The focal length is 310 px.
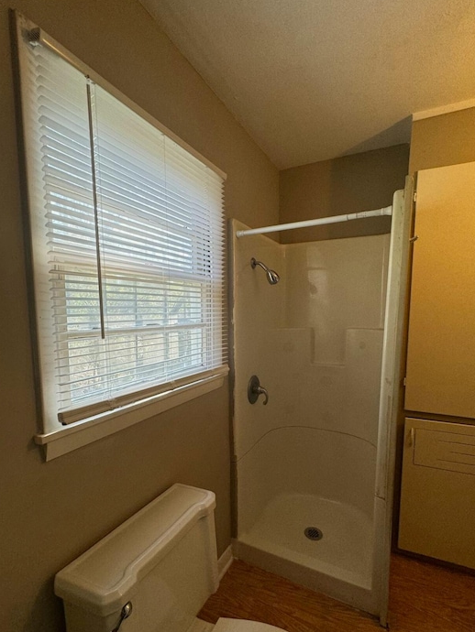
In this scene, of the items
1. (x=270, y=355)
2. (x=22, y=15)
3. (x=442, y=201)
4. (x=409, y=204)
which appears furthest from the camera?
(x=270, y=355)

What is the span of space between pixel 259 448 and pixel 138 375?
1.23m

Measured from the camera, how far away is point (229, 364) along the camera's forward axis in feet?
5.66

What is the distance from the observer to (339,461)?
7.08 feet

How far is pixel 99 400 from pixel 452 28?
190 centimetres

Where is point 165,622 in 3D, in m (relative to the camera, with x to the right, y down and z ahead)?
(-0.22, 0.96, 0.88)

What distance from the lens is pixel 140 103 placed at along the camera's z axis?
3.82 feet

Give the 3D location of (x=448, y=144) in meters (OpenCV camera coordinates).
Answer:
(1.18, -0.95, 1.85)

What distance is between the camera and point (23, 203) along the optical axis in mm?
778

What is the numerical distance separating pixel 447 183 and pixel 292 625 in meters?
2.35

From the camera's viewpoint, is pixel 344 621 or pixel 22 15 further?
pixel 344 621

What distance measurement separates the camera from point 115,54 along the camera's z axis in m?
1.07

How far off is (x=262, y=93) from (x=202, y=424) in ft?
5.48

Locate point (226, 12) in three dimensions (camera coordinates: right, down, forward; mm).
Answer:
(-43, -1091, 1227)

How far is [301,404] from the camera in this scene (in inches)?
91.0

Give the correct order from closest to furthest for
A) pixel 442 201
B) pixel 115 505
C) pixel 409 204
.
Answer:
pixel 115 505 → pixel 409 204 → pixel 442 201

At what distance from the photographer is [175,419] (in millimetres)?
1284

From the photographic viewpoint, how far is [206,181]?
5.02ft

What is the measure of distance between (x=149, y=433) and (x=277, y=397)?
1.29m

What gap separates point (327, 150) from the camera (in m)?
2.26

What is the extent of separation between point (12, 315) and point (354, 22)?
157 cm

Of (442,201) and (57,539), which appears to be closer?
(57,539)
